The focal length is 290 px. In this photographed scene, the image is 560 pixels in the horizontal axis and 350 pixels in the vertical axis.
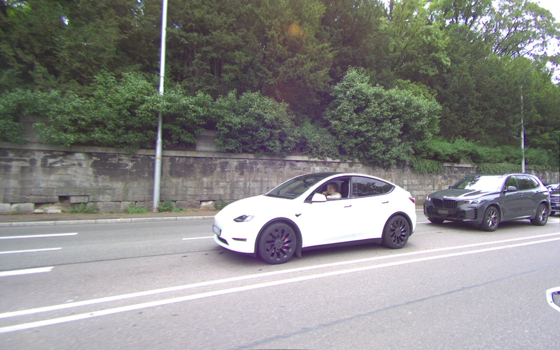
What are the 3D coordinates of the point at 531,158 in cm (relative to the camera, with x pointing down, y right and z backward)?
(-147, 2014, -2316)

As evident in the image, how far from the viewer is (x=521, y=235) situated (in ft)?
24.7

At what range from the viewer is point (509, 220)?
1036 centimetres

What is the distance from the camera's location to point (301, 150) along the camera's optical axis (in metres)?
13.6

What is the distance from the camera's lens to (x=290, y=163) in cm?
1330

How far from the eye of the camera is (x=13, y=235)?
663 cm

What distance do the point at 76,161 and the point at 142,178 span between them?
2.11m

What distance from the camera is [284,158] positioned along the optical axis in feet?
43.4

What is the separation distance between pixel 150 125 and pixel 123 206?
3.06 metres

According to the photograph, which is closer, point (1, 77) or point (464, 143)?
point (1, 77)

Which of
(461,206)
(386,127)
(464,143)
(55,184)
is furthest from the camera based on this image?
(464,143)

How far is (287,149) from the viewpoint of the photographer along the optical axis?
524 inches

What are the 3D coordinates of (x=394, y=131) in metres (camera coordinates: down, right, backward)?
(-2.28, 5.86, -14.96)

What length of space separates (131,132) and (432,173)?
16231 mm

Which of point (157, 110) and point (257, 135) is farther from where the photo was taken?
point (257, 135)

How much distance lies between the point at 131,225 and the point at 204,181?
373 centimetres

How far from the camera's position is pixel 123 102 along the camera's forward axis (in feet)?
31.9

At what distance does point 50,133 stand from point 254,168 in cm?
712

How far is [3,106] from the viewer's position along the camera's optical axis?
8.63m

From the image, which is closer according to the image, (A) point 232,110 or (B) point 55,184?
(B) point 55,184

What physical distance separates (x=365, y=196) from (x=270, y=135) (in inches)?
278

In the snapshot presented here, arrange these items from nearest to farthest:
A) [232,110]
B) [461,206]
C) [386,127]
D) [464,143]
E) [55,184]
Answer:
[461,206], [55,184], [232,110], [386,127], [464,143]

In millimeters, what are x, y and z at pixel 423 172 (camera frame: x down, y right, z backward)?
(-242, 8409, -17119)
